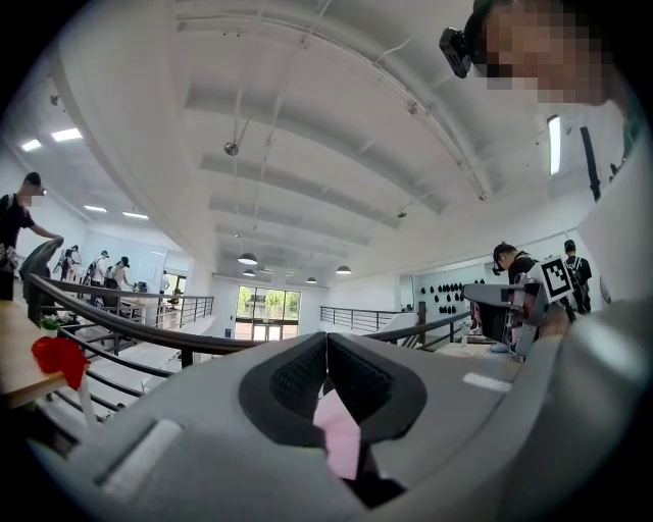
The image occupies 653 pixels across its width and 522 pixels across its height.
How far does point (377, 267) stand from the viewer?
5886 mm

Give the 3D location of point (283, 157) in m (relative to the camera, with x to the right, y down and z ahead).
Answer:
(-0.878, -2.076, 2.761)

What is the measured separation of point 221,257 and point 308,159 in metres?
6.60

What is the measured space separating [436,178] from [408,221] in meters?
2.26

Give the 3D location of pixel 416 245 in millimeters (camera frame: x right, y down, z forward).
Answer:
(3011, -452, 4681)

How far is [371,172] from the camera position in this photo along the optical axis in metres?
2.77

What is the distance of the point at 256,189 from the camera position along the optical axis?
3610 mm

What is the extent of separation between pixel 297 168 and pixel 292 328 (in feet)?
25.62

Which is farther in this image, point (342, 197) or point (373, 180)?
point (342, 197)

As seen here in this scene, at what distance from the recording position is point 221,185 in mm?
3345

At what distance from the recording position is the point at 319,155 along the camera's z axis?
2.71 metres

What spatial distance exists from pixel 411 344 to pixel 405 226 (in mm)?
3840

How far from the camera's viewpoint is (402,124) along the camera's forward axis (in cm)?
184.3

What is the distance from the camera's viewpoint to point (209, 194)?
362.7 cm

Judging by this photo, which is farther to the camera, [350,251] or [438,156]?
[350,251]

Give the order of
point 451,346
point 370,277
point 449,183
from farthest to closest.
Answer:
1. point 370,277
2. point 449,183
3. point 451,346

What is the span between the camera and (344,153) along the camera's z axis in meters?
2.37

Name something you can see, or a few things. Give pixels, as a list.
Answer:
- pink fabric (339, 439)
